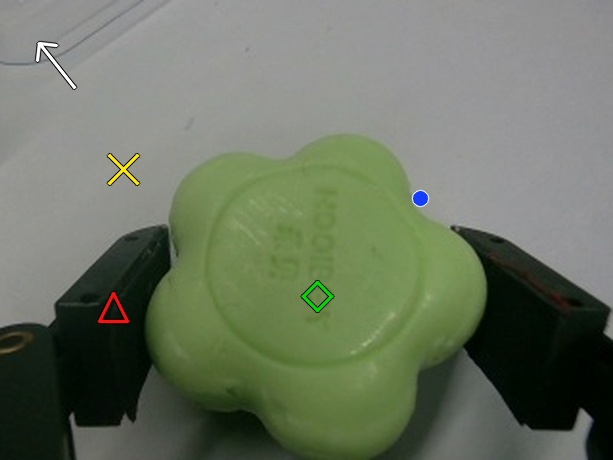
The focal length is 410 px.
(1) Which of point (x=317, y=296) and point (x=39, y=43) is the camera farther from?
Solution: point (x=39, y=43)
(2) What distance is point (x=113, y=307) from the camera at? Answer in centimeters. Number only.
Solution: 6.2
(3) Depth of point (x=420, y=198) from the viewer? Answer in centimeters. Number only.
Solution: 12.2
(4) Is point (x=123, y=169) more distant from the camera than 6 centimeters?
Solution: Yes
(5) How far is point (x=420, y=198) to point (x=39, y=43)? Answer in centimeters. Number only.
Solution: 13.9
